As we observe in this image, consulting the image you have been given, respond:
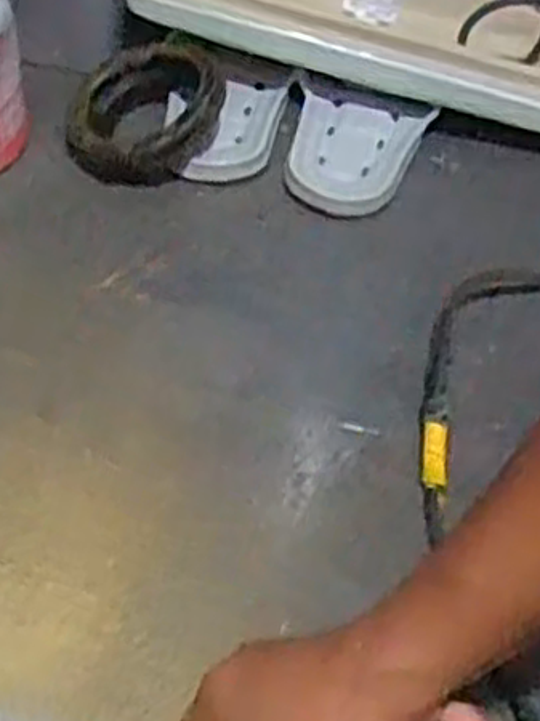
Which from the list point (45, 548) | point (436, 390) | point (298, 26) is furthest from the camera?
point (298, 26)

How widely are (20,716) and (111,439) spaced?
0.543ft

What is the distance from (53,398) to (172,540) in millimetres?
117

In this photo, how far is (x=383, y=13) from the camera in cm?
80.3

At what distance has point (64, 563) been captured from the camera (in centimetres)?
60.3

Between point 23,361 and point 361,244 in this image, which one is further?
point 361,244

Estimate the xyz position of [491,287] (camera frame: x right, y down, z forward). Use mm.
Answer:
(149, -51, 733)

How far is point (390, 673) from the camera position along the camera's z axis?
1.426ft

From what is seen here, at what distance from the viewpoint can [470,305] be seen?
72.7 cm

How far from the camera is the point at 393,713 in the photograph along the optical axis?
0.435 meters

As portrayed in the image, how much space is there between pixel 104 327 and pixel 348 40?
0.917 feet

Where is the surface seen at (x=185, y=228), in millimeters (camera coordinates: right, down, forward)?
(-60, -94, 742)

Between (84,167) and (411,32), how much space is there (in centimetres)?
26.3

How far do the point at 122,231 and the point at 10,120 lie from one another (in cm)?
11.4

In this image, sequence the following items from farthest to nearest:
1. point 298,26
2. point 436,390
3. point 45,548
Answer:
point 298,26 → point 436,390 → point 45,548

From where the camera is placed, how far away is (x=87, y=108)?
2.519 ft

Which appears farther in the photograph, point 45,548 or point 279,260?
point 279,260

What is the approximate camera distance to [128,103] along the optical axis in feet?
2.569

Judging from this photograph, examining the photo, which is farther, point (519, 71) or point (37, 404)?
point (519, 71)

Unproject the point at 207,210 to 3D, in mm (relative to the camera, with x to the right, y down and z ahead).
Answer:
(-45, -108, 751)

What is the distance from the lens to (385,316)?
720mm

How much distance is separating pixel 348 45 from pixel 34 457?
37.4 centimetres

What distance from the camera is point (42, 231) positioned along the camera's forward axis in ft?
2.350
